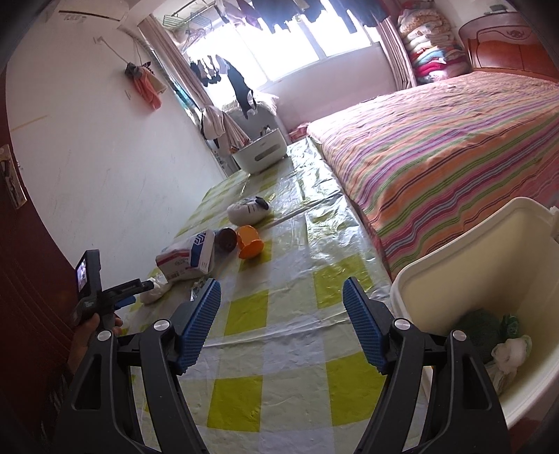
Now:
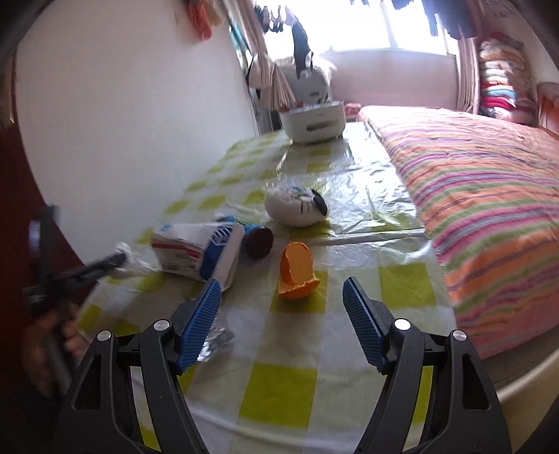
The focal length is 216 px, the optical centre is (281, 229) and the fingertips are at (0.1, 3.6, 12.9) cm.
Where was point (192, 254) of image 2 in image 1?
[184, 255]
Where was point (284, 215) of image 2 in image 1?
[239, 218]
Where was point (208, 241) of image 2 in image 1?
[192, 244]
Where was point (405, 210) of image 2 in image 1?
[328, 185]
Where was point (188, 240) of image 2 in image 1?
[180, 248]
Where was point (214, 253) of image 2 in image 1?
[197, 249]
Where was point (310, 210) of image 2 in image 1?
[255, 209]
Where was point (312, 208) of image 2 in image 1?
[257, 207]
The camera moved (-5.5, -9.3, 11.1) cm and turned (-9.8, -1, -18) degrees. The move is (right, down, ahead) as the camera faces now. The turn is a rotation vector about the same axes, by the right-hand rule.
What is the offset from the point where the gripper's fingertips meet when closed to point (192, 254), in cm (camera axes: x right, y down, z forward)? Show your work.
Same point in image 1: (184, 255)
Lens distortion: small
Without the rotation = (184, 255) rotated by (9.8, 1, 18) degrees = (190, 188)
Parallax in y = 188 - 254 = -66 px
Pixels from centre = 188 - 229 = -41 px
Depth = (focal length * move down - pixels from centre * move ahead) / parallax = (216 * (-9.3) - (-41) * 11.1) / (-66) = (-2008.8 - (-455.1)) / (-66) = -1553.7 / (-66) = 23.5 cm
Right of the camera ≈ -10.3 cm
Down from the camera ≈ 2.9 cm
From the fingertips = (right, down, depth) - fingertips = (-10.3, 2.9, 23.5) - (0.1, 3.6, 12.9) = (-10.4, -0.7, 10.6) cm
Is that point where the fingertips would close? no
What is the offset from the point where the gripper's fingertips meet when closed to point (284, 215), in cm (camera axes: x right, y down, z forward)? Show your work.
Same point in image 1: (239, 218)
Lens distortion: small
Without the rotation = (239, 218) rotated by (9.8, 1, 18) degrees = (253, 169)
Parallax in y = 169 - 215 = -46 px
Pixels from centre = 169 - 229 = -60 px
Depth = (focal length * move down - pixels from centre * move ahead) / parallax = (216 * (-9.3) - (-60) * 11.1) / (-46) = (-2008.8 - (-666)) / (-46) = -1342.8 / (-46) = 29.2 cm
Right of the camera = (x - centre x) * depth / focal length = (284 - 281) * 29.2 / 216 = 0.4 cm
Down from the camera = (y - centre y) * depth / focal length = (215 - 229) * 29.2 / 216 = -1.9 cm
From the fingertips = (right, down, depth) - fingertips = (0.4, -1.9, 29.2) - (0.1, 3.6, 12.9) = (0.3, -5.5, 16.3) cm
Is that point where the fingertips would close? no
